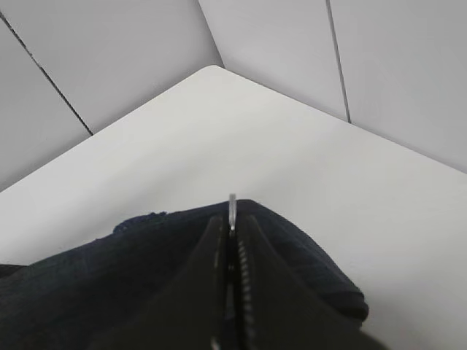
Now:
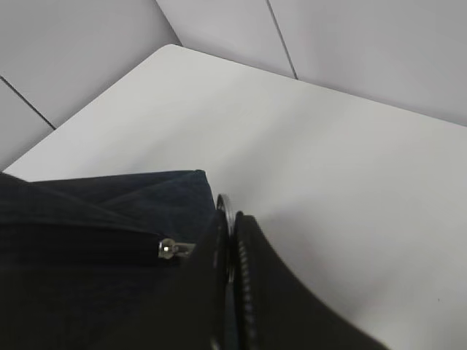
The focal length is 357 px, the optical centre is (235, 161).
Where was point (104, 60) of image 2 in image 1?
[148, 73]
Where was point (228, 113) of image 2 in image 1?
[276, 146]
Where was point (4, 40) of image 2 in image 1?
[58, 44]
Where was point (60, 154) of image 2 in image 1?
[97, 161]
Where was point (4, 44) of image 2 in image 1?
[57, 47]
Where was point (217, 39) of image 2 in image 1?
[267, 69]
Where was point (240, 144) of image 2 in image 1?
[289, 181]
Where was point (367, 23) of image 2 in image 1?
[444, 86]
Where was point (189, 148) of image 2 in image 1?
[234, 177]
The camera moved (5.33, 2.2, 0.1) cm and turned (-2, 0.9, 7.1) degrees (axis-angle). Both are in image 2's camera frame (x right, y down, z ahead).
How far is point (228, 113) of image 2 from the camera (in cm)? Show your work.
In image 1: (276, 146)
Lens distortion: small
Corrected for the turn = (276, 146) rotated by (2, -0.9, -7.1) degrees = (267, 129)
Parallax in x = 267 - 228 = 39 px
Pixels from centre = 267 - 235 = 32 px
Depth = (focal length · move right - pixels from centre · move ahead) / parallax = (357 · 5.33 - 32 · 0.1) / 39 = (1902.81 - 3.2) / 39 = 1899.61 / 39 = 48.7 cm
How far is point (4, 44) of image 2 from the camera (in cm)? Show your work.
In image 1: (57, 47)
Lens distortion: small
Corrected for the turn = (57, 47) rotated by (2, -0.9, -7.1) degrees = (34, 56)
Parallax in x = 34 - 4 = 30 px
Pixels from centre = 34 - 235 = -201 px
Depth = (focal length · move right - pixels from centre · move ahead) / parallax = (357 · 5.33 - (-201) · 0.1) / 30 = (1902.81 - (-20.1)) / 30 = 1922.91 / 30 = 64.1 cm
